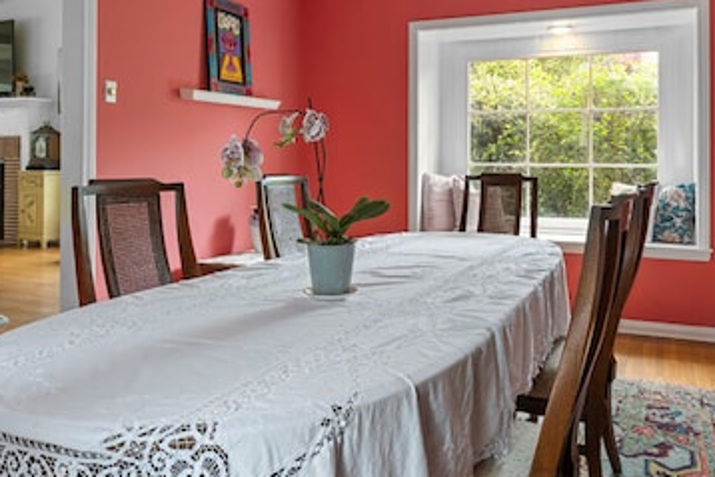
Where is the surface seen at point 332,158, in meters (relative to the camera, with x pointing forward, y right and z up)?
(4.60, -0.18, 0.61)

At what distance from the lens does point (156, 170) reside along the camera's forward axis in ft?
11.3

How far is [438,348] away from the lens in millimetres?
1151

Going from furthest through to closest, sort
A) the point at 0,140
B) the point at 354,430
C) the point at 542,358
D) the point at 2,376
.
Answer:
1. the point at 0,140
2. the point at 542,358
3. the point at 2,376
4. the point at 354,430

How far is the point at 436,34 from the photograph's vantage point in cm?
422

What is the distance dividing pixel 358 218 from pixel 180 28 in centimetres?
247

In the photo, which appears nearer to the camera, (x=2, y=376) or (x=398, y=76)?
(x=2, y=376)

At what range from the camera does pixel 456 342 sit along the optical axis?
119 cm

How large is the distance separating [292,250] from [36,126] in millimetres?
4741

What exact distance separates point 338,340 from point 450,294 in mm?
484

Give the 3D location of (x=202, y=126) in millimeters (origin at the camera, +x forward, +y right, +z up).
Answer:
(3730, -909, 678)

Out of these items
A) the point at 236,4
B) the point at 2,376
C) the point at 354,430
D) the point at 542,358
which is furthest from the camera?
the point at 236,4

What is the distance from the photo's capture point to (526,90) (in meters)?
4.22

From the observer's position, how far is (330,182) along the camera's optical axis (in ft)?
15.2

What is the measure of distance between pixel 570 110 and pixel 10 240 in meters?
5.51

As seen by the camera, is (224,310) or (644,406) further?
(644,406)

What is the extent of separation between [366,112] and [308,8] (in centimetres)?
93

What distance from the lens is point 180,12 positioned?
350cm

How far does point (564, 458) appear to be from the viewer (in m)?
1.23

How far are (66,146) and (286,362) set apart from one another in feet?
7.96

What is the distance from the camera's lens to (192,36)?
3.60 m

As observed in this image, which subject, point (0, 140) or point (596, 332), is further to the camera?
point (0, 140)

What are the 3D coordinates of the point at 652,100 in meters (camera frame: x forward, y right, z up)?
(3.83, 1.95, 0.91)
